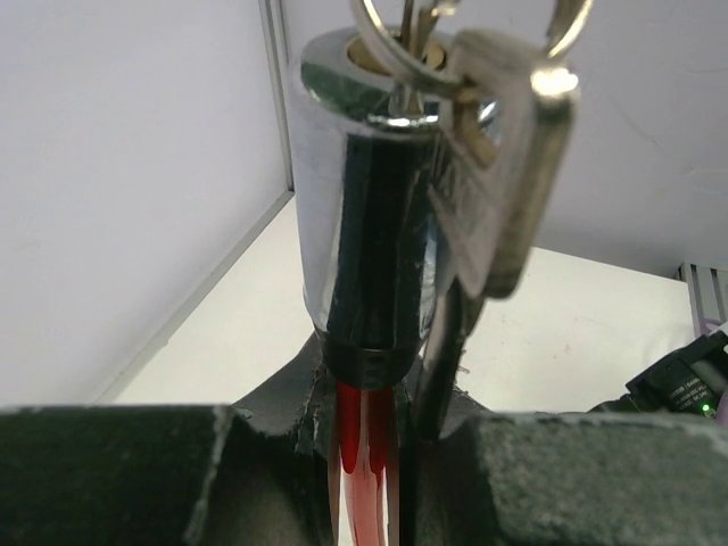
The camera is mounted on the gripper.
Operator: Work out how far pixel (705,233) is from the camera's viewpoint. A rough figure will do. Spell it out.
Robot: sixty-nine centimetres
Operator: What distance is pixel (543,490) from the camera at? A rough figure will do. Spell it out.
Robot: three centimetres
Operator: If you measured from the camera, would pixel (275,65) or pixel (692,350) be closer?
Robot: pixel (692,350)
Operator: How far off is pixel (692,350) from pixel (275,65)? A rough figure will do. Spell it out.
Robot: seventy-one centimetres
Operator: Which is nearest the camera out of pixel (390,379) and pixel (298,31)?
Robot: pixel (390,379)
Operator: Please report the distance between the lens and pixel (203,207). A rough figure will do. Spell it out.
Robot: sixty-eight centimetres
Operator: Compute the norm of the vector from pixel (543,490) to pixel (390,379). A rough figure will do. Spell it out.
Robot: six centimetres
